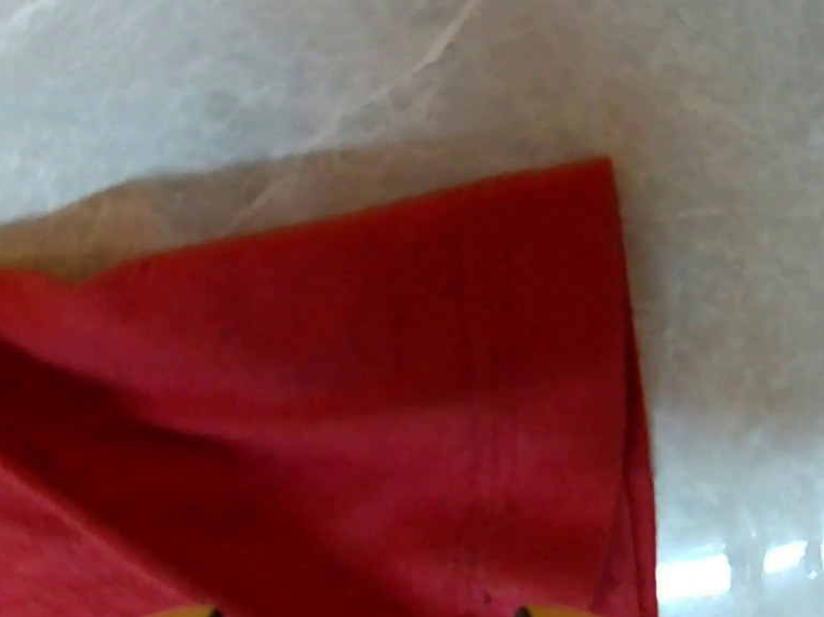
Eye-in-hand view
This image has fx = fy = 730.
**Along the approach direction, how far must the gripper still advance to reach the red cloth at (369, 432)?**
around 40 millimeters

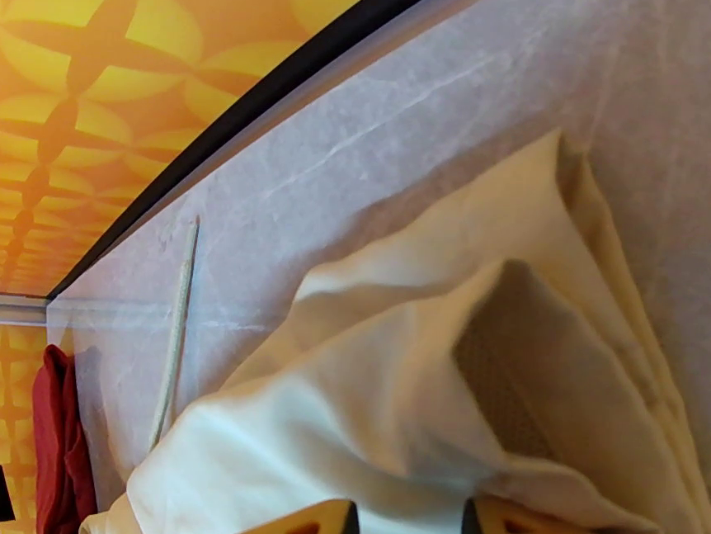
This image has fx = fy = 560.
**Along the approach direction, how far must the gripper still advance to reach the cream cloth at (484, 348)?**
around 12 millimeters

